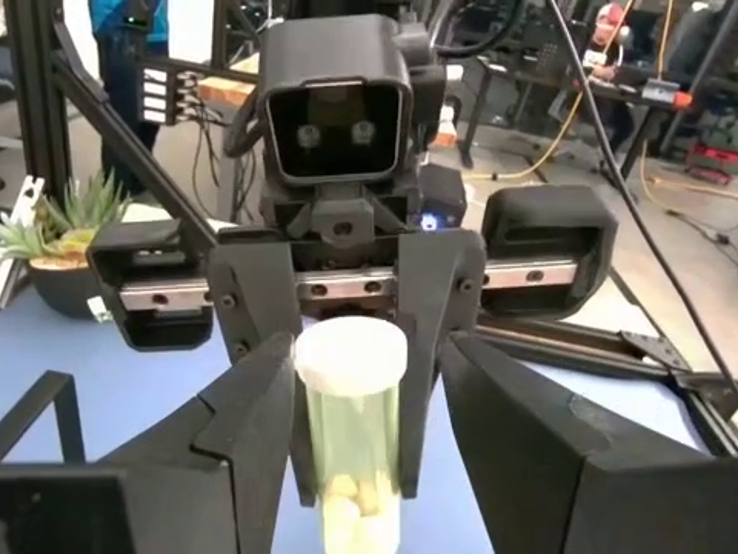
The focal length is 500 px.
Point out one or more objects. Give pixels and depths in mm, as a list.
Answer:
- bottle [349, 416]: 109 mm

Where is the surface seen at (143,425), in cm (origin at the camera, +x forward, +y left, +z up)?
(39.9, 18.6, -12.2)

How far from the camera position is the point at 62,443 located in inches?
8.59

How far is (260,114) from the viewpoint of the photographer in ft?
0.517

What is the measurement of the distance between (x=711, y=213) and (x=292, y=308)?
15.310ft

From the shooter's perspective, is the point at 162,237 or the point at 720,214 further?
the point at 720,214

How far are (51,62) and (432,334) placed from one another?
1.593ft

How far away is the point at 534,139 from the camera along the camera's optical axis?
4340 mm

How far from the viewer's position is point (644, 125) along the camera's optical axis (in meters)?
4.084

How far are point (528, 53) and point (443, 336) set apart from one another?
4077mm

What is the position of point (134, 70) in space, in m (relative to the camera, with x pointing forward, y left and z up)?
(1.622, 0.793, 0.699)

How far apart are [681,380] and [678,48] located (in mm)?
4333

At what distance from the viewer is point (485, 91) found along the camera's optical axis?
13.244ft

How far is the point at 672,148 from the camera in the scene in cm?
443.1

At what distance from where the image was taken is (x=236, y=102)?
148.0 cm

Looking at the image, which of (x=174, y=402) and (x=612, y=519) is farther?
(x=174, y=402)

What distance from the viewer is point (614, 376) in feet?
1.926

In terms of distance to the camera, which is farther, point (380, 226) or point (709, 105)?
point (709, 105)
